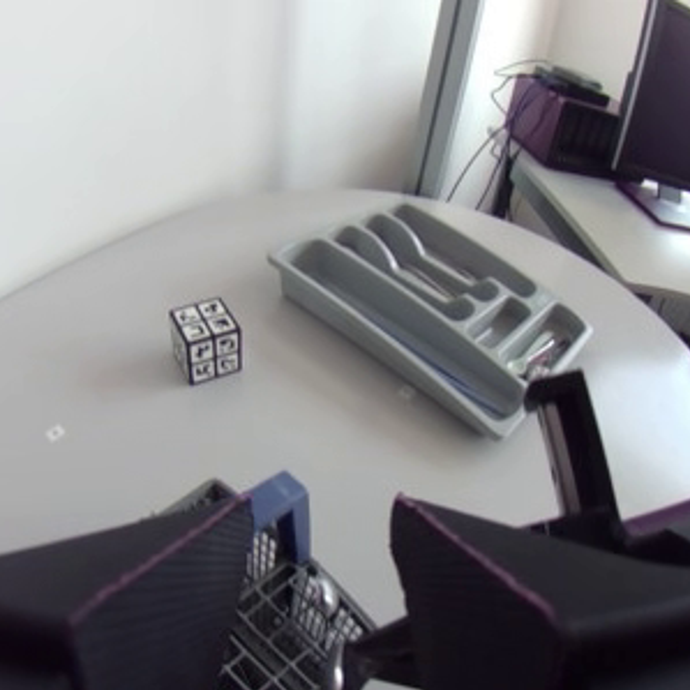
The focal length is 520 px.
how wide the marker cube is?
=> Looks like 7.2 cm.
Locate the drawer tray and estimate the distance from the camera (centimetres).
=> 381,347, 56.5 cm
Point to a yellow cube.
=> I can't tell, because I don't see any yellow cube.
